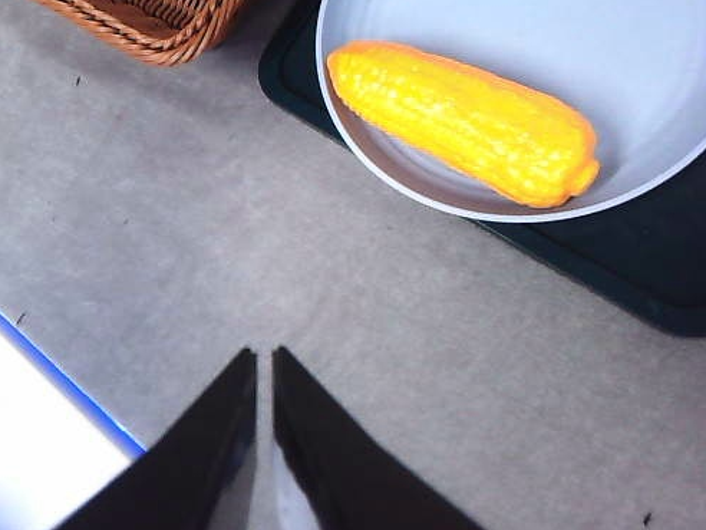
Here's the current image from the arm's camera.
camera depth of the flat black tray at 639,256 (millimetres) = 291
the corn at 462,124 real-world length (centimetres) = 13.6
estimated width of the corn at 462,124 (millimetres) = 47
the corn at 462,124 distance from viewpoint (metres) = 0.292
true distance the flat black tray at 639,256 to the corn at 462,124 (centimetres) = 9.8
